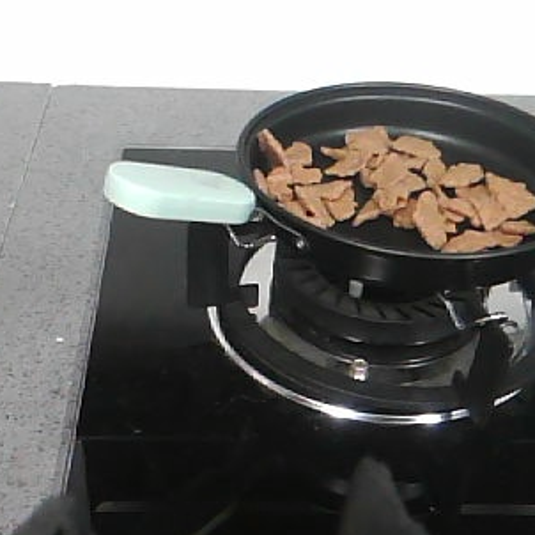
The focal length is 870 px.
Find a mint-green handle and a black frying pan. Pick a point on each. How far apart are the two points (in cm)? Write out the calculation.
Mint-green handle: pixel (153, 190), depth: about 31.6 cm
Black frying pan: pixel (475, 128), depth: about 45.6 cm
Gap across the image: about 16.7 cm
Depth gap = 45.6 - 31.6 = 14.0 cm
Distance = sqrt(gap across the image^2 + depth gap^2) = sqrt(16.7^2 + 14.0^2) = 21.8 cm
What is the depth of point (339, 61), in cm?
65.9
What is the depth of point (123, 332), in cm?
44.3
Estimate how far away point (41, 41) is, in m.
0.643
